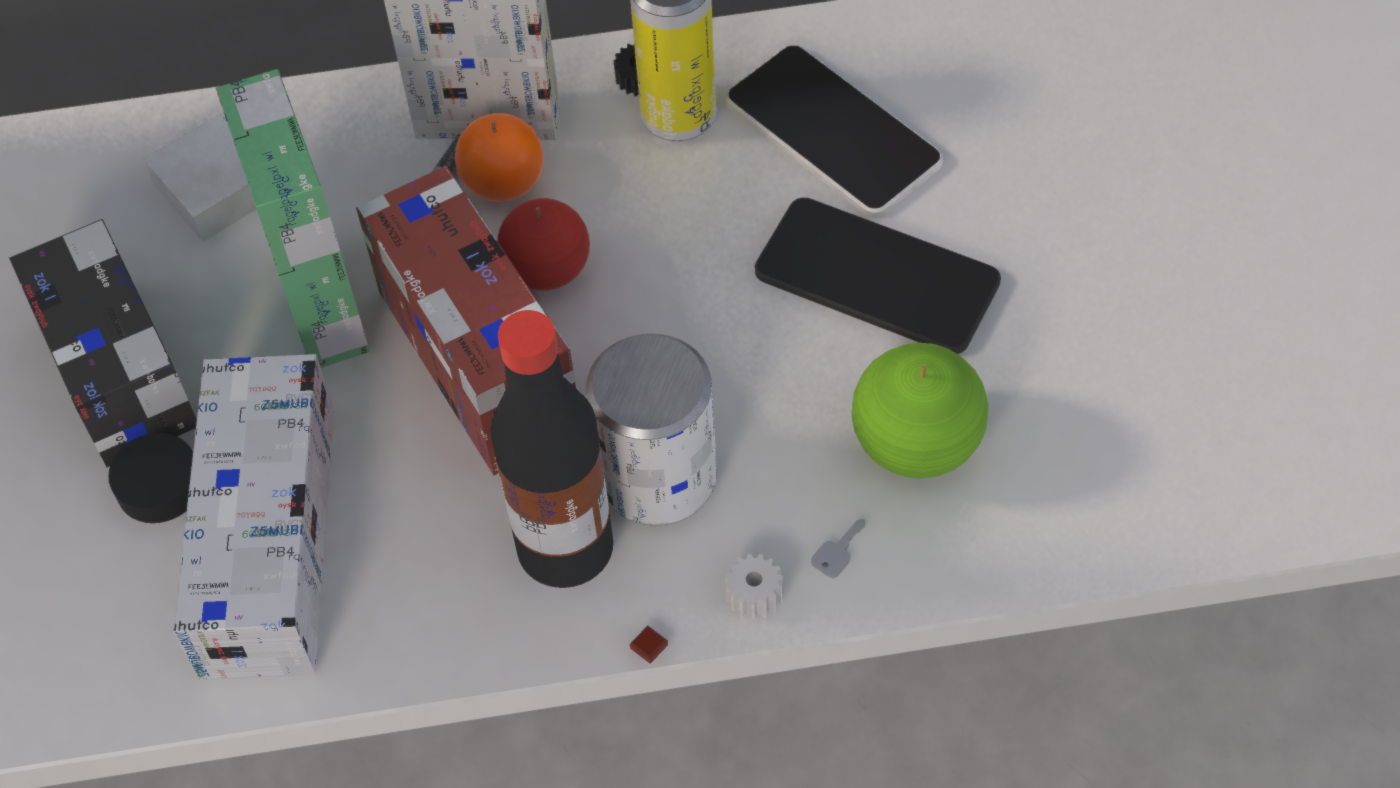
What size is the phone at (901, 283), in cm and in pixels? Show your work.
Real size: about 15.2 cm
Endpoints: (772, 235), (983, 314)
Size in pixels = sqrt((983 - 772)^2 + (314 - 235)^2) = 225 px
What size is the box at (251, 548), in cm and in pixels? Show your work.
Real size: about 19.9 cm
Endpoints: (242, 676), (265, 356)
Size in pixels = sqrt((265 - 242)^2 + (676 - 356)^2) = 321 px
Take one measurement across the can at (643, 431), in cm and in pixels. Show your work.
Real size: about 6.8 cm
Endpoints: (599, 440), (713, 417)
Size in pixels = sqrt((713 - 599)^2 + (440 - 417)^2) = 116 px
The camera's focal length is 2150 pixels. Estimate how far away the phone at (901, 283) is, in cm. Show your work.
Depth = focal length * real size / size in pixels = 2150 * 15.2 / 225 = 145.2 cm
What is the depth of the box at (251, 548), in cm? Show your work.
Depth = focal length * real size / size in pixels = 2150 * 19.9 / 321 = 133.3 cm
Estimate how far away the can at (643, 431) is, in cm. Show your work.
Depth = focal length * real size / size in pixels = 2150 * 6.8 / 116 = 126.0 cm
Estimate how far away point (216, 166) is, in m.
1.461
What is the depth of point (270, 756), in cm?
200.3
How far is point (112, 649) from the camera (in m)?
1.298
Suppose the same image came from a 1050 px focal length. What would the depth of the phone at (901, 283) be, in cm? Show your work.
Depth = focal length * real size / size in pixels = 1050 * 15.2 / 225 = 70.9 cm
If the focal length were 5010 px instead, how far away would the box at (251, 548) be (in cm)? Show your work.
Depth = focal length * real size / size in pixels = 5010 * 19.9 / 321 = 310.6 cm
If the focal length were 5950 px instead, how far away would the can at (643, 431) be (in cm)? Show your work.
Depth = focal length * real size / size in pixels = 5950 * 6.8 / 116 = 348.8 cm
